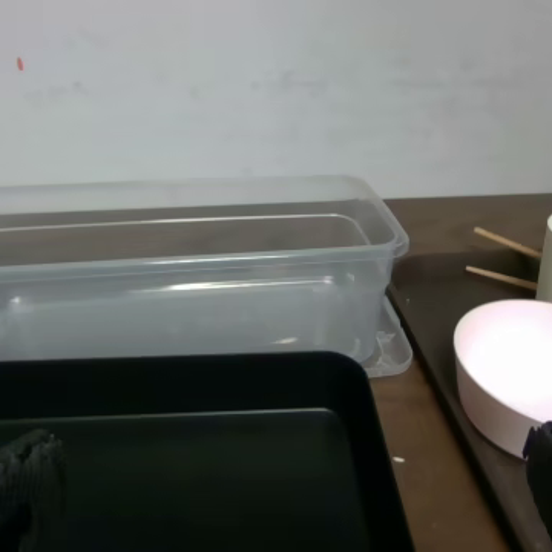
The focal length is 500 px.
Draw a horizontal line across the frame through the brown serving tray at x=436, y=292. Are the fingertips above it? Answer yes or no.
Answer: no
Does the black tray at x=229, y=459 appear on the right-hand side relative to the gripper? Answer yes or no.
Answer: no
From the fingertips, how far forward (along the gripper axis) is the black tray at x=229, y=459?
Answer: 14.3 cm
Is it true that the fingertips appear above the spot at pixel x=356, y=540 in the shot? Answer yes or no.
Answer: yes
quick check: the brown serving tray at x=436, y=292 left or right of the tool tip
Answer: right
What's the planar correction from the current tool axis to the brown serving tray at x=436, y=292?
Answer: right by 12.8 cm, down by 13.6 cm
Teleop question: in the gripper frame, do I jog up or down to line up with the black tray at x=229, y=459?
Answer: down
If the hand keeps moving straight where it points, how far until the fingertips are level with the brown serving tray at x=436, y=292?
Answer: 32.4 cm
